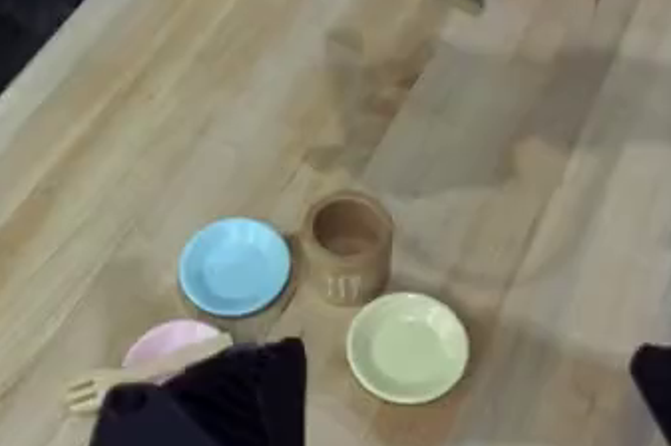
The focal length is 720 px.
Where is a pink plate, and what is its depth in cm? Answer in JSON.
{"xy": [178, 333], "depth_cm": 49.4}
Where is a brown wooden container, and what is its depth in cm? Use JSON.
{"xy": [345, 235], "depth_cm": 48.9}
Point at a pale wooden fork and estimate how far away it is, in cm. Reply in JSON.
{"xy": [84, 393], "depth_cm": 48.5}
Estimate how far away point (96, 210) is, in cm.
55.6
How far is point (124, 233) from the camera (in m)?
0.55
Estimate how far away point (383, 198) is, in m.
0.55
